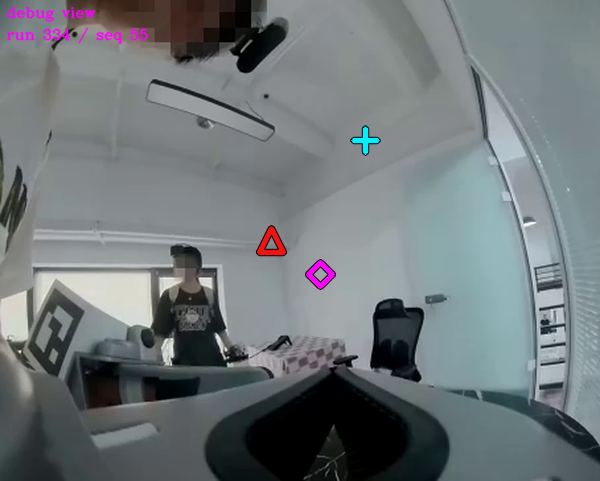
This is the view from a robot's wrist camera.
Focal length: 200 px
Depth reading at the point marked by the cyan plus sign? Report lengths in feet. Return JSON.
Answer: {"result_ft": 8.0}
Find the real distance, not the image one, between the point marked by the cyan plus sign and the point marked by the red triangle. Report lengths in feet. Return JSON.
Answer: {"result_ft": 6.5}
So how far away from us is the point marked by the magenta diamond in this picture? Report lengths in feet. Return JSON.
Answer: {"result_ft": 8.9}
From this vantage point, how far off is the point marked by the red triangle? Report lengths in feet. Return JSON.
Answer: {"result_ft": 10.3}
